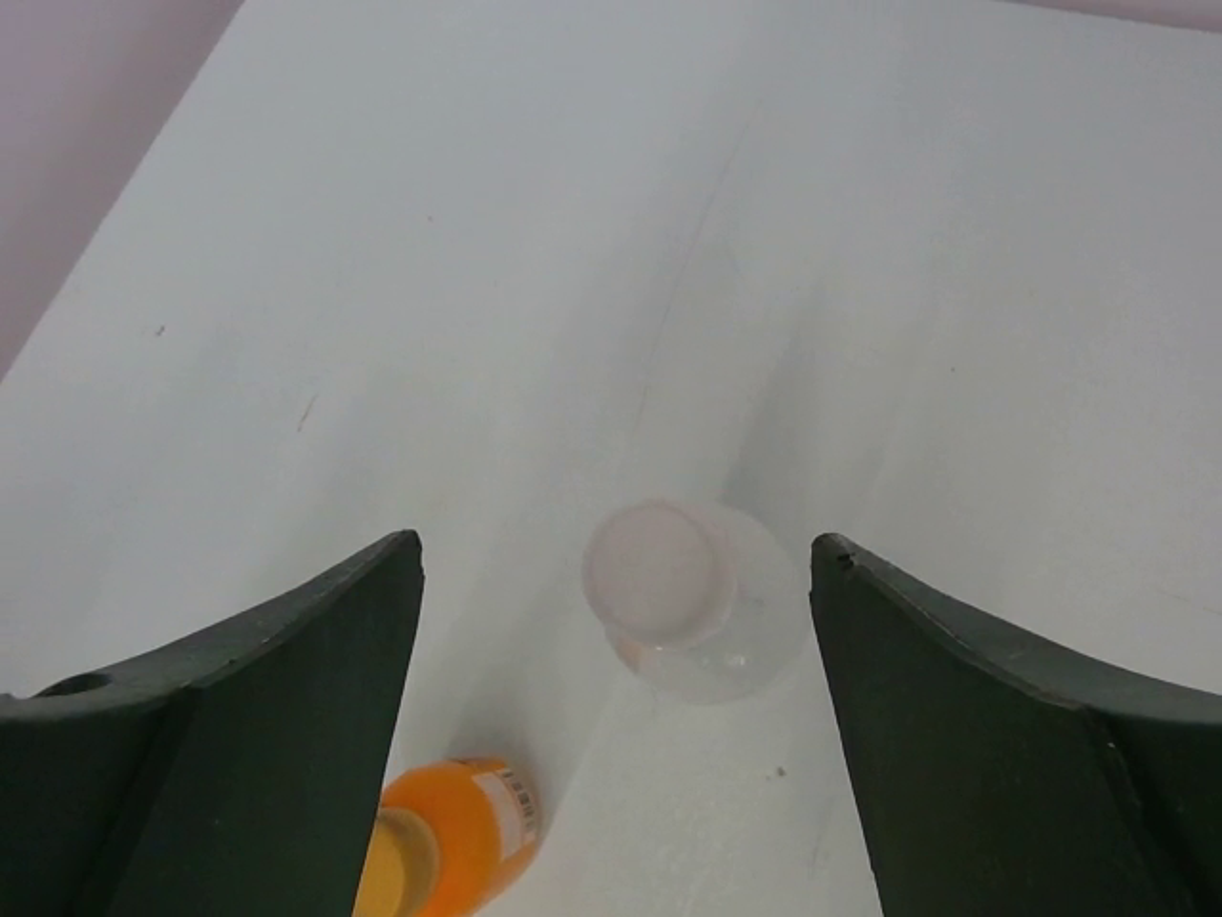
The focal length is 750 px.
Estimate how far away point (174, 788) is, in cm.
6.7
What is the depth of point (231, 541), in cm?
44.6
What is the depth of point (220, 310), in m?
0.499
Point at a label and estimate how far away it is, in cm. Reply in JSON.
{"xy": [510, 801], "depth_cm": 32.9}
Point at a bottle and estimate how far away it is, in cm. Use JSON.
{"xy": [455, 826], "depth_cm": 29.0}
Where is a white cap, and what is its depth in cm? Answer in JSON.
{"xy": [659, 568], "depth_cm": 16.3}
